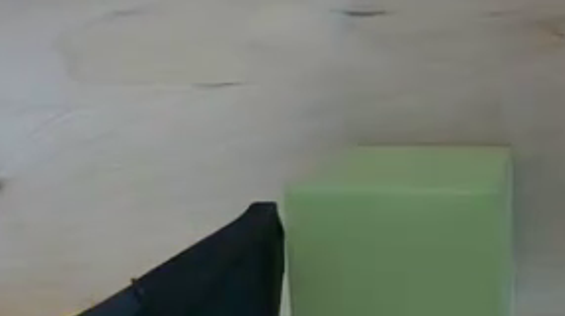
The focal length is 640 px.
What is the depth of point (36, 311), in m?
0.14
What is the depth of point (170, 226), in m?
0.13
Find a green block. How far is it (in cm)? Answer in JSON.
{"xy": [400, 214], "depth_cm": 8.8}
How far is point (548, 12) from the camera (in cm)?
10.6
